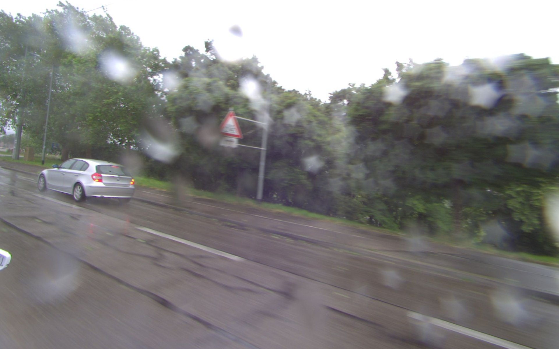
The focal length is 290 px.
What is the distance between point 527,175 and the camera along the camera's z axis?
845cm

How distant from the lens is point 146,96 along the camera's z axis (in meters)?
26.1

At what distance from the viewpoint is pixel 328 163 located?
18756 millimetres

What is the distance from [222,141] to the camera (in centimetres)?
1184

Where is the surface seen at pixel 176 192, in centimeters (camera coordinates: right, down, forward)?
(-561, 93, 1561)

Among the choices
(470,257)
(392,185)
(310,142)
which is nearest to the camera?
(470,257)

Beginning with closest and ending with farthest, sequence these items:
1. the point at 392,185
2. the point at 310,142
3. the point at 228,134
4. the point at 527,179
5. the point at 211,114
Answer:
the point at 527,179 → the point at 392,185 → the point at 228,134 → the point at 310,142 → the point at 211,114

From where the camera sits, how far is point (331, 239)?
8134 millimetres

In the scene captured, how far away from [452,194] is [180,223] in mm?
9783

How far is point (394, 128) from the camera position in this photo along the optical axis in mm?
9421

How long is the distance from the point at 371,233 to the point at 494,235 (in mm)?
20934

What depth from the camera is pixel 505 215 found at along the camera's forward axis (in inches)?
904

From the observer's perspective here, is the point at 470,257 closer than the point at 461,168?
Yes

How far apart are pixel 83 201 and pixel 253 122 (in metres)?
7.87

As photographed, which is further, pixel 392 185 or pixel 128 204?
pixel 392 185

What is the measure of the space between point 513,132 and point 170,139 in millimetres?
19000

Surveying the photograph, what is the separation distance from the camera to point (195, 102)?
41.3 ft

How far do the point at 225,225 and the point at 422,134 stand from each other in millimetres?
6900

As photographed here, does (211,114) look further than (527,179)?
Yes

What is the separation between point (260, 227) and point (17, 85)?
3432 cm

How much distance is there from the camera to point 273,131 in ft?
46.8

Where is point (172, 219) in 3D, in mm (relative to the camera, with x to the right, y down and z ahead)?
(-3220, 1311, 8617)

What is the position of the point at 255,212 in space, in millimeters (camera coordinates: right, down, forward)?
(-982, 1497, 11850)
